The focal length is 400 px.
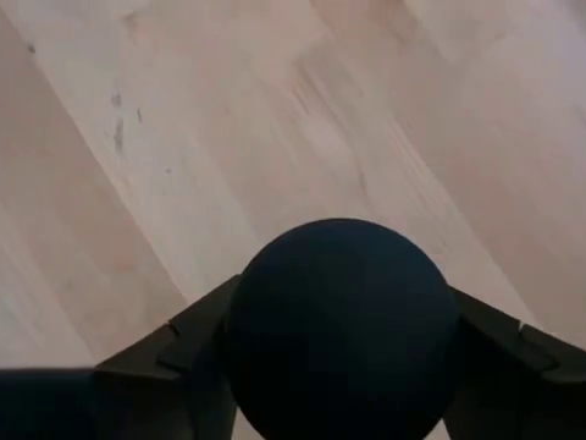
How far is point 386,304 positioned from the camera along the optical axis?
74 mm

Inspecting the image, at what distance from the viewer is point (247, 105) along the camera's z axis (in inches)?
8.06

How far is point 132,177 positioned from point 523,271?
204mm

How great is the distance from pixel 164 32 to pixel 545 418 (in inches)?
8.76

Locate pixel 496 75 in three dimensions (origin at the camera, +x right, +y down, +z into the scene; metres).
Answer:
(0.114, -0.081, 0.222)

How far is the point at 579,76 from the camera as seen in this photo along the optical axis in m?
0.23

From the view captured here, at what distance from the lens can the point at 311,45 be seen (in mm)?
214

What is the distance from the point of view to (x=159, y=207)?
19.2cm

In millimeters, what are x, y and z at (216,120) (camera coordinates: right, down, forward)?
(-39, -51, 202)

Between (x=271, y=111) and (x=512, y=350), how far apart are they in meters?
0.17

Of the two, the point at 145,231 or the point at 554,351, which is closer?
the point at 554,351

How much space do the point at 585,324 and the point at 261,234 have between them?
0.568 feet

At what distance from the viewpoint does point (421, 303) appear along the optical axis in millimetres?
75

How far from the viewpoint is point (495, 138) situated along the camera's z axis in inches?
8.49

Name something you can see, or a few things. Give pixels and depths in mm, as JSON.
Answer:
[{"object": "dark round disc", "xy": [341, 329], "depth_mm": 72}]

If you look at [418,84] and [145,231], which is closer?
[145,231]

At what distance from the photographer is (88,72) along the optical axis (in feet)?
0.65

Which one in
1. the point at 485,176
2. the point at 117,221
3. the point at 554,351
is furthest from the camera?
the point at 485,176
